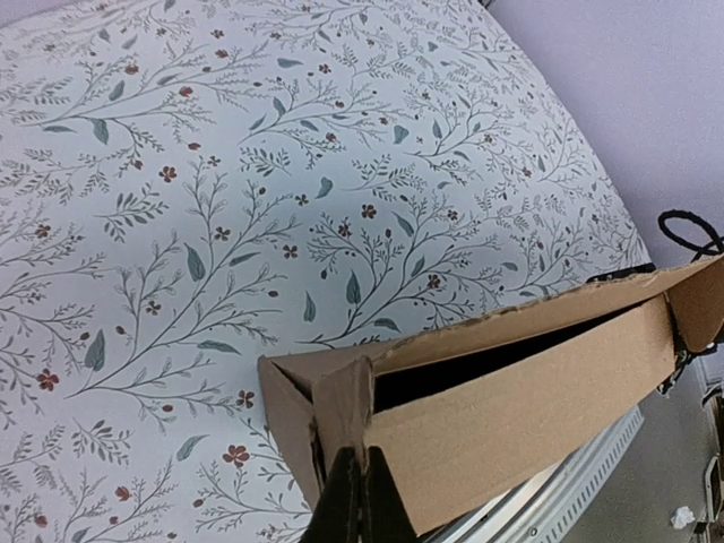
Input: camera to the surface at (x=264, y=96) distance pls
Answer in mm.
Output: 386 millimeters
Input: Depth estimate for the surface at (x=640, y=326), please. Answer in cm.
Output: 19 centimeters
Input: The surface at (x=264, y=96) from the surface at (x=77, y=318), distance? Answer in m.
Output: 0.29 meters
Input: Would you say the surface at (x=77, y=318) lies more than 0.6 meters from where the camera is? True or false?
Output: false
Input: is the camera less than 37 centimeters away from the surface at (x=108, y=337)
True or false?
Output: true
